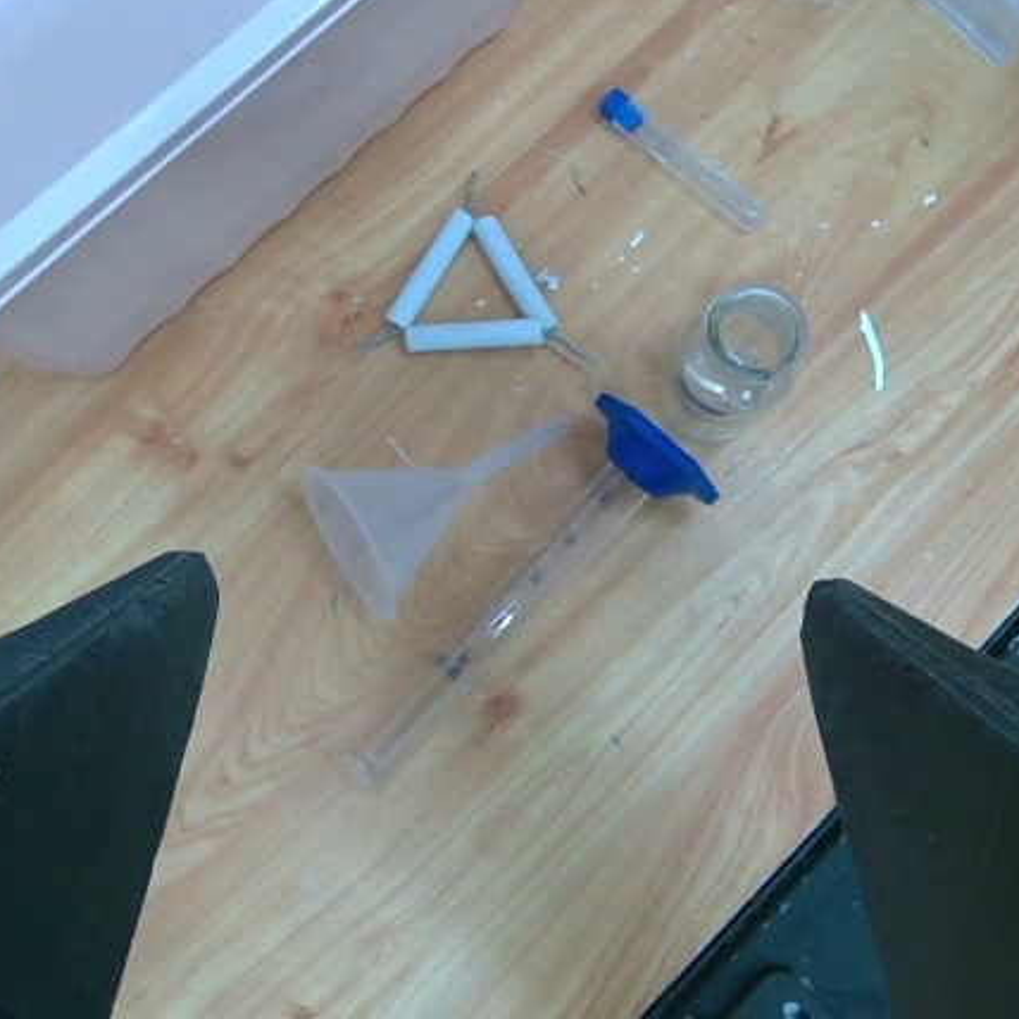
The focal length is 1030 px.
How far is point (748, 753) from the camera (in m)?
0.392
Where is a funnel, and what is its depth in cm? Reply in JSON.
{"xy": [382, 508], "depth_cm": 37.0}
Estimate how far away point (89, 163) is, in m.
0.276
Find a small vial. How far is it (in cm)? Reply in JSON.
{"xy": [677, 155], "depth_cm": 43.2}
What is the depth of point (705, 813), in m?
0.388
